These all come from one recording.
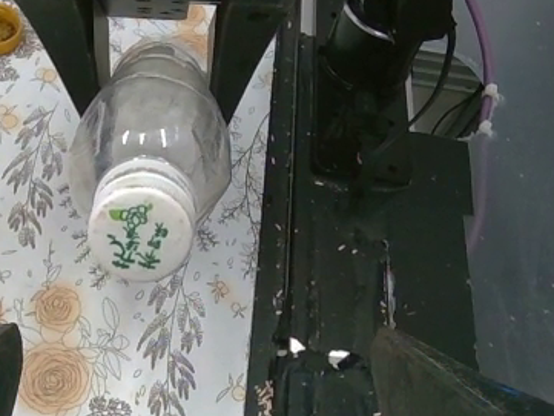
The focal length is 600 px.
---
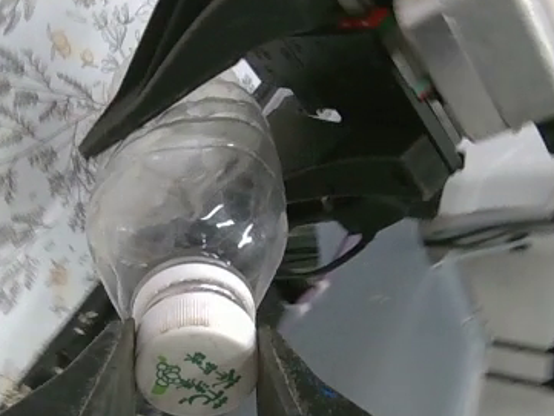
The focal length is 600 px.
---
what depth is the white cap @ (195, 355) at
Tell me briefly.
The depth is 13.2cm.
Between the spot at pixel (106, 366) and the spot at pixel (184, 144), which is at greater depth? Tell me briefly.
Farther: the spot at pixel (184, 144)
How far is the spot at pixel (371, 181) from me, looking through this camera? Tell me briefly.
I'd estimate 21.8cm.
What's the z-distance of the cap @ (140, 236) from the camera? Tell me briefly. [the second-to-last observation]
It's roughly 16.2cm from the lens.
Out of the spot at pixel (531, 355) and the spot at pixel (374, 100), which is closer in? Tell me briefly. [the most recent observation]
It looks like the spot at pixel (374, 100) is nearer.
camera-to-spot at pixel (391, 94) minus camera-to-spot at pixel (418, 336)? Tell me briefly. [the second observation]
Something like -52.1cm.
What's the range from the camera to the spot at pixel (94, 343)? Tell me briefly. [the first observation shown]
32.7cm.
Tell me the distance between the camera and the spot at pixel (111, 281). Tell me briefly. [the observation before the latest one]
Approximately 34.8cm.
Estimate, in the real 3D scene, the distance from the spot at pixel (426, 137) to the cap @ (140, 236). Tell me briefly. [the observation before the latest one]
roughly 33.8cm
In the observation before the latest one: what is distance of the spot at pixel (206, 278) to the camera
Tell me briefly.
36.4cm, roughly.
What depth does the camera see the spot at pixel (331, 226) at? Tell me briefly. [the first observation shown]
Depth: 40.8cm.
